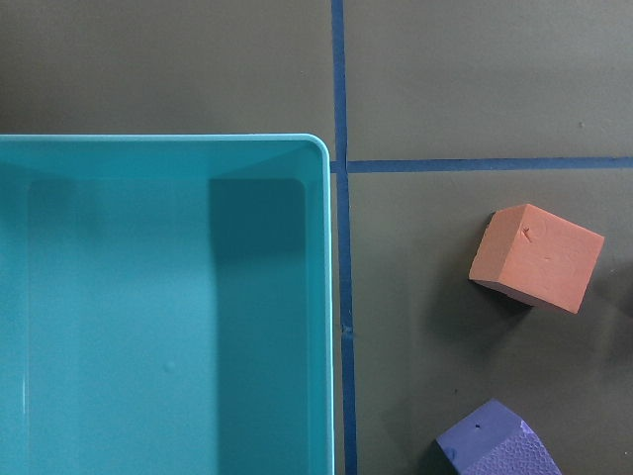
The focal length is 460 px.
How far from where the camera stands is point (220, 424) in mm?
371

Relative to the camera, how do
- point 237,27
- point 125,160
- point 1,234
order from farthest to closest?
point 237,27, point 1,234, point 125,160

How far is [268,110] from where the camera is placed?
0.38 meters

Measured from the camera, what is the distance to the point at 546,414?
388 millimetres

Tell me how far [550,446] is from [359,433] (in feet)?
0.54

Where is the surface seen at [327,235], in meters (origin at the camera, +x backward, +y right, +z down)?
(-0.282, 0.007, -0.003)

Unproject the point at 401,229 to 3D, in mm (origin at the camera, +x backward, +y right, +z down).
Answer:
(-385, 70, -9)

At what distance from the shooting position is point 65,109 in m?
0.37

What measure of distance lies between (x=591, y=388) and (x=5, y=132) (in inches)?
20.90

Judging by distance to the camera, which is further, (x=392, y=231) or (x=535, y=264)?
(x=392, y=231)

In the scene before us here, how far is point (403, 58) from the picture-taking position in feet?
1.27

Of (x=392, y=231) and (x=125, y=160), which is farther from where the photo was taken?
(x=392, y=231)

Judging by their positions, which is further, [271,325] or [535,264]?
[271,325]

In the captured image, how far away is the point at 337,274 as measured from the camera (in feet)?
1.26

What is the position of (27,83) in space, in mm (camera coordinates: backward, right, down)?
(-371, -235, -127)

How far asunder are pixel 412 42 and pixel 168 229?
25.7 centimetres

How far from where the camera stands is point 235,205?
377 mm

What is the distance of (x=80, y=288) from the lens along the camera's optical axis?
1.206 ft

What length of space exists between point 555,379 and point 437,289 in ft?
0.42

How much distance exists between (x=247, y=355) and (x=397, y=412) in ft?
0.43

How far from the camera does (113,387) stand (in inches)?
14.46

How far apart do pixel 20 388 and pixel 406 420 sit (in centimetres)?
31.0

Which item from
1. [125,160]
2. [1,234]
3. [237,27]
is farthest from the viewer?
[237,27]
